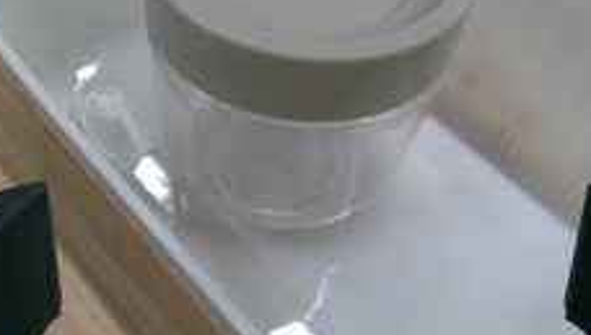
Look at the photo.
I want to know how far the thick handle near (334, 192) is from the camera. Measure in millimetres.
Not in frame.
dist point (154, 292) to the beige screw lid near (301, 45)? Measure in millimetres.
99
